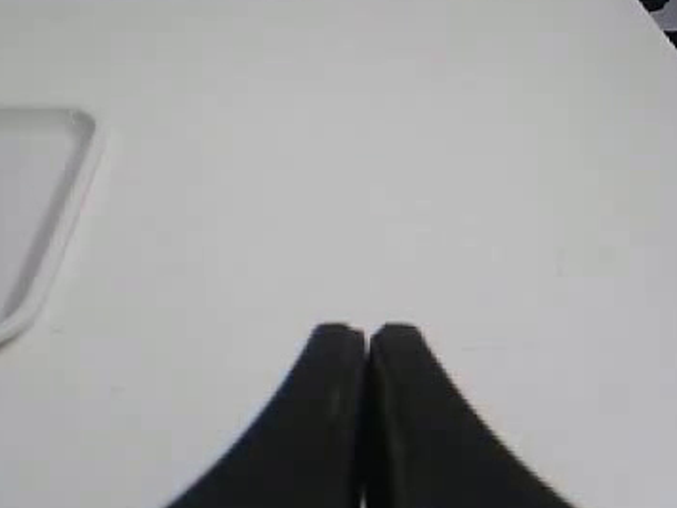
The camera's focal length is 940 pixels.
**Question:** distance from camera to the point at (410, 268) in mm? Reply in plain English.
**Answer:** Estimated at 432 millimetres.

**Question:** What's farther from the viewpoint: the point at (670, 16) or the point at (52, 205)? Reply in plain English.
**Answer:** The point at (670, 16) is deeper.

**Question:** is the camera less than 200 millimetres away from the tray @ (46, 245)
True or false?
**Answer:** False

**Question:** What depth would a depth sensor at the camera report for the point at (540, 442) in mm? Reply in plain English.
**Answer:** It's 355 millimetres away.

